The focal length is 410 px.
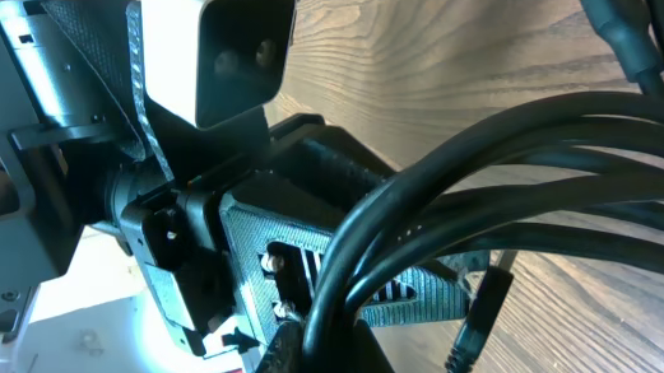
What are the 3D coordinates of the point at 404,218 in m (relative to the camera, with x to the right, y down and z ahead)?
(0.012, 0.005, 0.067)

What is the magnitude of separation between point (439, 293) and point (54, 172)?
0.17 metres

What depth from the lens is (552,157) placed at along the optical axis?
0.07 metres

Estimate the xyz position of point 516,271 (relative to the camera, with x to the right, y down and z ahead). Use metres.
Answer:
(0.100, 0.046, 0.221)

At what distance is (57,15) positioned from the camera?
0.505 ft

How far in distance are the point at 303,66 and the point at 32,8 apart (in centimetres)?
39.9

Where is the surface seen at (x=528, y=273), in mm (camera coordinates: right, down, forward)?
(102, 45, 212)

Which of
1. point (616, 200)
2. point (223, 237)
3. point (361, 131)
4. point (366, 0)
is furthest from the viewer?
point (361, 131)

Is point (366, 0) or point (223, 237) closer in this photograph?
point (223, 237)

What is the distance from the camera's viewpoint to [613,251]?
0.08m

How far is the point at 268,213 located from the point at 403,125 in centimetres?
20.3

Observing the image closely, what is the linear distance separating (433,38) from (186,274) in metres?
0.19

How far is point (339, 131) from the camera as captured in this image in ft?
0.56

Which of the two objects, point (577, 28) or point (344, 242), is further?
point (577, 28)

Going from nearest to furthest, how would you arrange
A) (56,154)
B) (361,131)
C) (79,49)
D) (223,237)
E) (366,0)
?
(223,237), (79,49), (56,154), (366,0), (361,131)

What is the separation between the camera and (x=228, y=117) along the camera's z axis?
141 millimetres

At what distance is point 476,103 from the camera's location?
0.22 metres

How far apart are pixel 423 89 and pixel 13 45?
213 mm

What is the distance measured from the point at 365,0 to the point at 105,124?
23.1 cm

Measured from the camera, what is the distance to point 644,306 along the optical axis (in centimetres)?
15.4

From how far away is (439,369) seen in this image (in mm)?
341

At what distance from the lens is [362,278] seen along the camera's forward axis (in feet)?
0.23

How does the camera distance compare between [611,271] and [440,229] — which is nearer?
[440,229]
